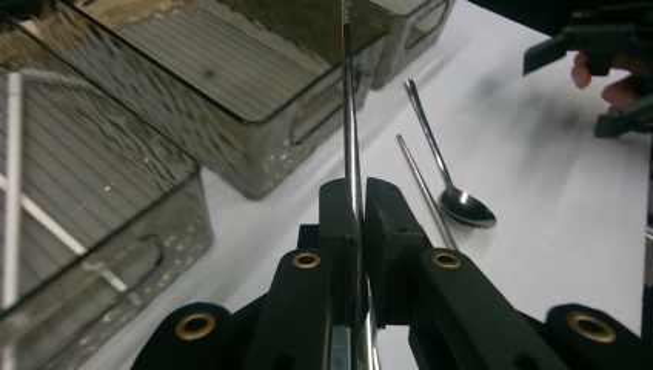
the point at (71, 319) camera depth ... 5 inches
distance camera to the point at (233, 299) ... 8 inches
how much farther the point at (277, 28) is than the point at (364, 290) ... 10 inches
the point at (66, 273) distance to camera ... 5 inches
